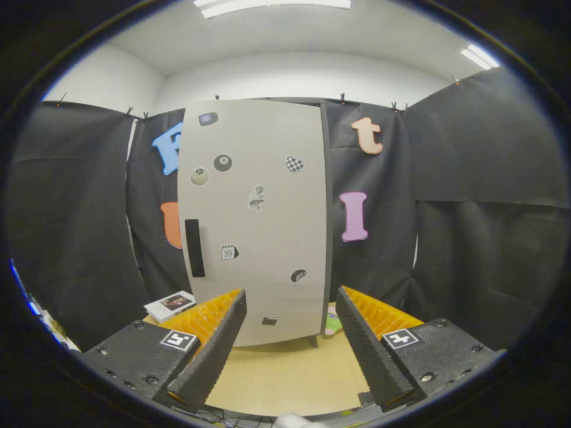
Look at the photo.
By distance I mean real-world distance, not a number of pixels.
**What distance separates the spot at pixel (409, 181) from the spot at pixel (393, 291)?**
87.6 cm

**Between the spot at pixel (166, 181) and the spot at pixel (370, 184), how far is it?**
121.5 cm

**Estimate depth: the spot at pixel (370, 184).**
107.5 cm

